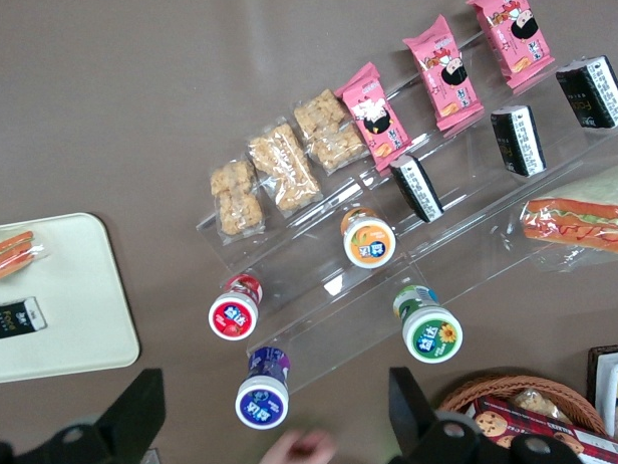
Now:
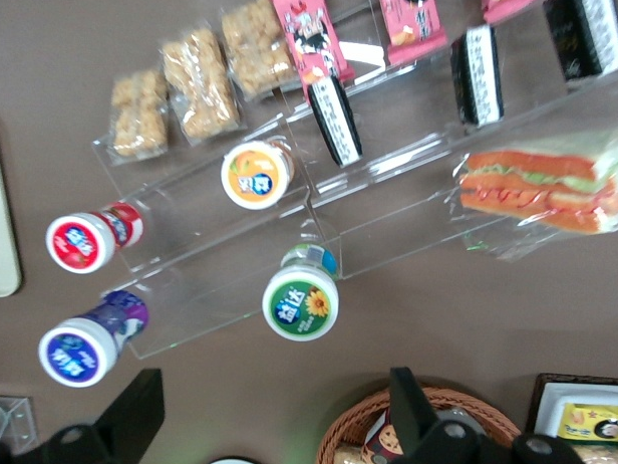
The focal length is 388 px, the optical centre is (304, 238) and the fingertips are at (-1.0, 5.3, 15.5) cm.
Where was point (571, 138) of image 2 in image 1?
[608, 186]
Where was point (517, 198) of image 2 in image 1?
[575, 232]
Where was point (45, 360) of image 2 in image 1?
[240, 413]
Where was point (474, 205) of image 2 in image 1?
[539, 237]
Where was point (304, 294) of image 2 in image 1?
[437, 328]
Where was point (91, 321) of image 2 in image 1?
[268, 377]
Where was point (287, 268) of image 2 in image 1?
[419, 311]
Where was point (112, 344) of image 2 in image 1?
[286, 391]
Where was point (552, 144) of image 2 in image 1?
[596, 192]
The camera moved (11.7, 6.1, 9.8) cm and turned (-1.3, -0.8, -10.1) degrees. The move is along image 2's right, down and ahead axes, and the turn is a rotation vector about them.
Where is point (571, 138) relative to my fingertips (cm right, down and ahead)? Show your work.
In image 1: (608, 186)
Lens distortion: small
Without the rotation = (608, 186) rotated by (1.3, 0.8, 10.1) degrees = (623, 232)
Parallax in y = 232 - 138 = 94 px
Pixels from centre = 232 - 238 = -6 px
Depth = (focal length * move down - pixels from centre * move ahead) / parallax = (388 * 6.1 - (-6) * 9.8) / 94 = (2366.8 - (-58.8)) / 94 = 2425.6 / 94 = 25.8 cm
Right of the camera ~ 18.0 cm
Down from the camera ~ -6.8 cm
Offset = (right, down, depth) - fingertips = (18.0, -6.8, 25.8) - (-1.0, 5.3, 15.5) = (19.0, -12.1, 10.3) cm
If I closed now, would that point be between the fingertips? no
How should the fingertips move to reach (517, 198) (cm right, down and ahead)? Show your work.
In image 1: (575, 232)
Lens distortion: small
Without the rotation = (575, 232) rotated by (1.3, 0.8, 10.1) degrees = (580, 272)
Parallax in y = 272 - 198 = 74 px
Pixels from centre = 272 - 238 = 34 px
Depth = (focal length * move down - pixels from centre * move ahead) / parallax = (388 * 6.1 - 34 * 9.8) / 74 = (2366.8 - 333.2) / 74 = 2033.6 / 74 = 27.5 cm
Right of the camera ~ 15.2 cm
Down from the camera ~ -2.9 cm
Offset = (right, down, depth) - fingertips = (15.2, -2.9, 27.5) - (-1.0, 5.3, 15.5) = (16.2, -8.2, 12.0) cm
If I closed now, would that point be between the fingertips? no
